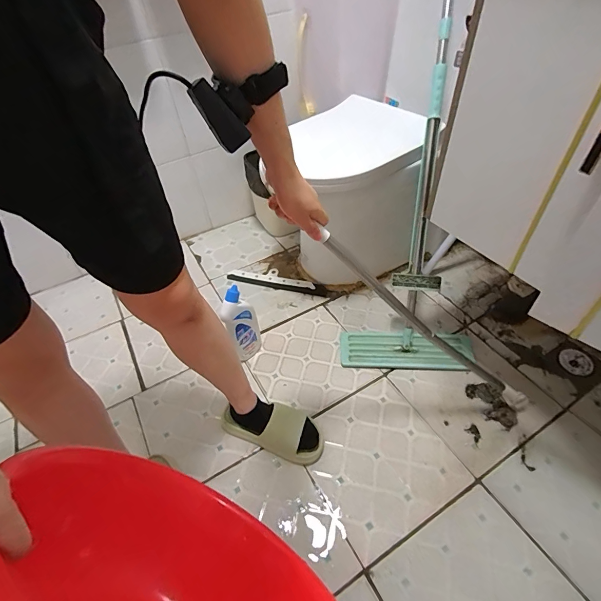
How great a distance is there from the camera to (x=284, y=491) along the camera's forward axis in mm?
747

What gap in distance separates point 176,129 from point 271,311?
26.01 inches

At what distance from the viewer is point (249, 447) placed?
80.0 centimetres

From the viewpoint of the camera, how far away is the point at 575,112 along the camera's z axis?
458 millimetres

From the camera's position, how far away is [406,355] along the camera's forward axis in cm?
93.2

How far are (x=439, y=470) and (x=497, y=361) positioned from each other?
0.343m

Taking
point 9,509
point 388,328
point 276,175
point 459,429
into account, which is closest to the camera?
point 9,509

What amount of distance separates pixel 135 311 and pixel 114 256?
0.114 metres

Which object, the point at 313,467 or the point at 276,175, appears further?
the point at 313,467

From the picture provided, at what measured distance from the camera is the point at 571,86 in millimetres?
451

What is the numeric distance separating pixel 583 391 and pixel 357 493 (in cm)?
58.7

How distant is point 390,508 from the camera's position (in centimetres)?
70.6

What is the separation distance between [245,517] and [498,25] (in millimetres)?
770

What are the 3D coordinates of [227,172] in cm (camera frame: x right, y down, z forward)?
(-29.5, -51.4, 141.7)

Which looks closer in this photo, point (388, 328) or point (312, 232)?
point (312, 232)

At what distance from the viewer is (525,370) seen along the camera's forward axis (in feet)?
2.923

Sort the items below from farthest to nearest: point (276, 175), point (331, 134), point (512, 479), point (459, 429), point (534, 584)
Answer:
point (331, 134), point (459, 429), point (512, 479), point (534, 584), point (276, 175)

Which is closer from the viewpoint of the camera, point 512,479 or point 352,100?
point 512,479

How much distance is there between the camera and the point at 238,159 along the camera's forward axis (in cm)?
139.7

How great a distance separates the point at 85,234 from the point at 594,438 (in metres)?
1.030

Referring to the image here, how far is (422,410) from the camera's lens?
2.763ft

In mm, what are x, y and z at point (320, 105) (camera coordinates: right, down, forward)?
(61, -620, 1129)

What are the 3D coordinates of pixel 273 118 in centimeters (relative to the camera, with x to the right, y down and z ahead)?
(-3.0, -20.1, 39.2)
